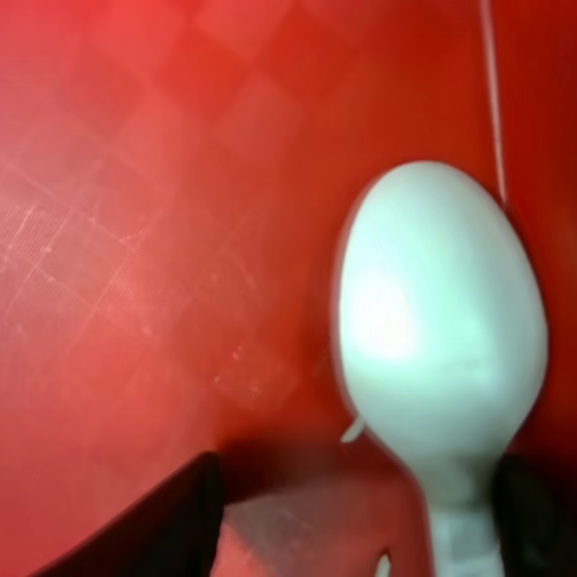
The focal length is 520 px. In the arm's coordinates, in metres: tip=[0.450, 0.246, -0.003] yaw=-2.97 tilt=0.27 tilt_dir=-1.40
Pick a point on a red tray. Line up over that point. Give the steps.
Red tray: pixel (119, 151)
Where the gripper would land: (357, 469)
Error right in the image ≈ -0.042 m
Error up in the image ≈ 0.058 m
Image right, in the arm's axes = (cos(yaw), sin(yaw)) = (cos(-2.97), sin(-2.97)) = (-0.985, -0.171)
Image up, in the arm's axes = (-sin(yaw), cos(yaw)) = (0.171, -0.985)
Move = error right × image right + error up × image up = -0.042 × (-0.985, -0.171) + 0.058 × (0.171, -0.985) = (0.051, -0.050) m
Goal = tip + move = (0.450, 0.246) + (0.051, -0.050) = (0.501, 0.196) m
Length of the move = √(0.051² + (-0.050)²) = 0.071 m
Lined up to begin with (within 0.02 m)? 0.071 ≥ 0.02, so no
